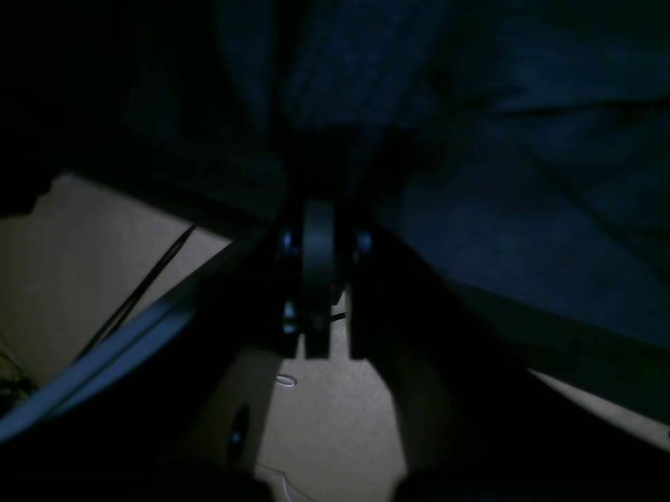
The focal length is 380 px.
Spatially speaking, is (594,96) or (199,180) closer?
(594,96)

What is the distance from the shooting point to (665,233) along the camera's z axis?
11.9cm

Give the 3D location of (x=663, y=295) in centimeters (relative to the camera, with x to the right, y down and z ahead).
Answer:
(10.9, 1.5, 12.7)

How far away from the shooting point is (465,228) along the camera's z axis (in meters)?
0.133

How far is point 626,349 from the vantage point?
137 mm

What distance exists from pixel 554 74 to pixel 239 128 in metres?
0.101

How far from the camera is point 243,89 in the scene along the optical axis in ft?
0.431

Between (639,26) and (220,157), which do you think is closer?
(639,26)

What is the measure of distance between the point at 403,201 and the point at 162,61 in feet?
0.322

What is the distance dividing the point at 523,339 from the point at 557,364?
17 mm

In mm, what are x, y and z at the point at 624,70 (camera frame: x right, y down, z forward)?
(80, -50, 105)

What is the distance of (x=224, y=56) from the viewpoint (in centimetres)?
12.8

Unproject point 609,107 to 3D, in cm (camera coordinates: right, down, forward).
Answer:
(7.9, -4.1, 11.0)

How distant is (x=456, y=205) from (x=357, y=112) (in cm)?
4.6

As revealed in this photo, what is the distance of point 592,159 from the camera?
116 millimetres

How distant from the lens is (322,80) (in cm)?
12.4

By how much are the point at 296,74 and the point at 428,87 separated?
0.043m

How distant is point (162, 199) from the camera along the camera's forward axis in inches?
6.19

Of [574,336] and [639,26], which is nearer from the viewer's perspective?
[639,26]

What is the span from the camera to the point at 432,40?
0.113 metres

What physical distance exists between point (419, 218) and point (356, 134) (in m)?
0.036
